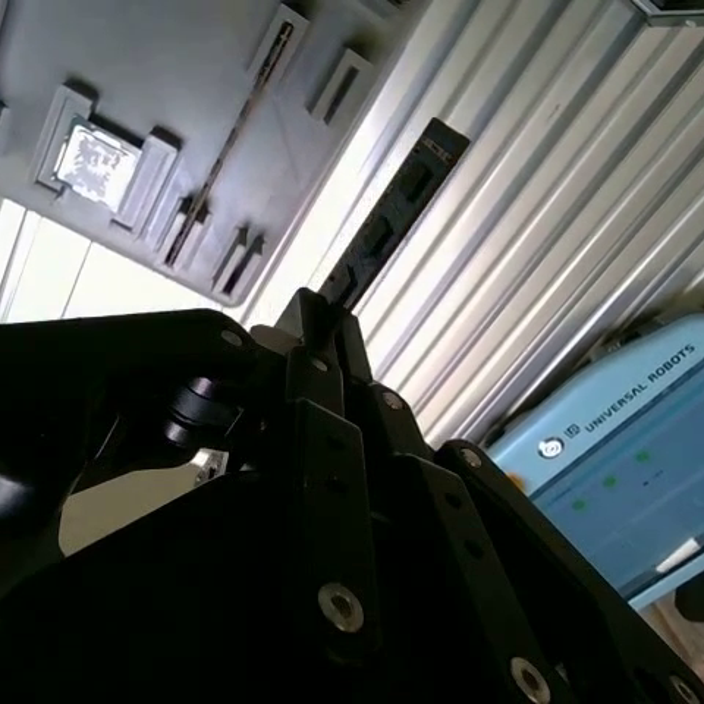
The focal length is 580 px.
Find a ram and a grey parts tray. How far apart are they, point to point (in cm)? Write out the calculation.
Ram: at (396, 206), depth ≈ 13.5 cm
Grey parts tray: at (178, 60), depth ≈ 28.8 cm
Offset across the image ≈ 13.8 cm
Depth offset = 28.8 - 13.5 = 15.3 cm
Total distance = √(offset across the image² + depth offset²) = √(13.8² + 15.3²) = 20.6 cm
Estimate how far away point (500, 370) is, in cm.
39.4
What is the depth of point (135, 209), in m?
0.315
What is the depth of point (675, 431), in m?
0.382
